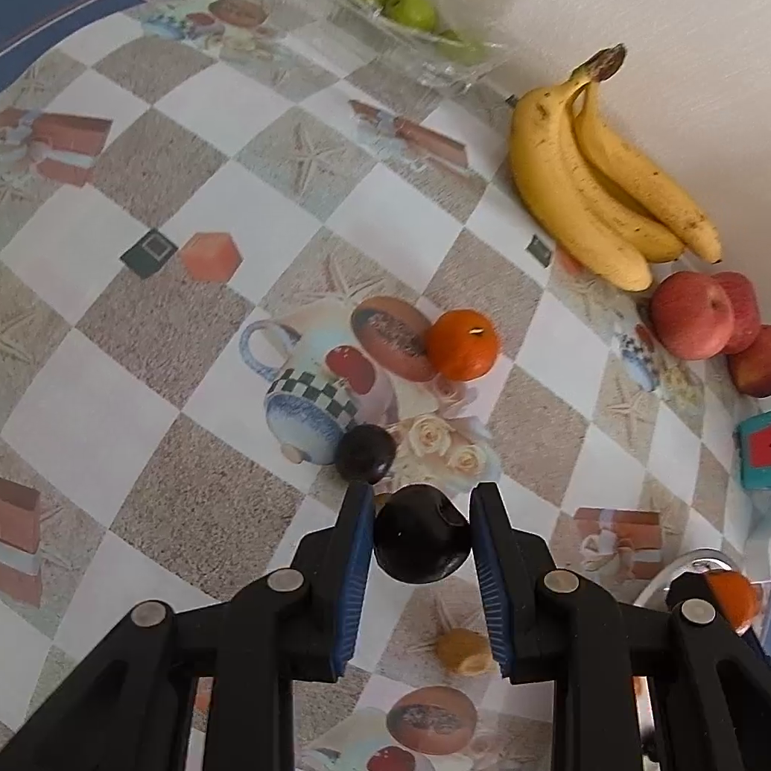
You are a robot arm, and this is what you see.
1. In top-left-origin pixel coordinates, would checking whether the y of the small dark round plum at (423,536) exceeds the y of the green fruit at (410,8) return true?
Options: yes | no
yes
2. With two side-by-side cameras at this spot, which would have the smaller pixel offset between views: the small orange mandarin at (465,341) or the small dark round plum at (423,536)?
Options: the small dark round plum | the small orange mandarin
the small orange mandarin
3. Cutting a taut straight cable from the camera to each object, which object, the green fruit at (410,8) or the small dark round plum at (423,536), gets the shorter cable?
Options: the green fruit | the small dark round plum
the small dark round plum
